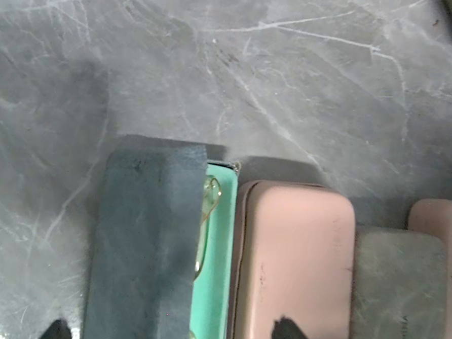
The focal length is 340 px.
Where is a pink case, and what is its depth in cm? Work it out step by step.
Location: (294, 221)
Opposite edges: (234, 311), (349, 322)
Size in the image = √((349 - 234)² + (322 - 311)²) = 116 px
Actual size ≈ 6.7 cm
Distance from the camera = focal length × actual size / size in the image = 340 × 6.7 / 116 = 19.6 cm
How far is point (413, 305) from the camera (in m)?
0.206
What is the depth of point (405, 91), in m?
0.254
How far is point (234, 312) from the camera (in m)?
0.194
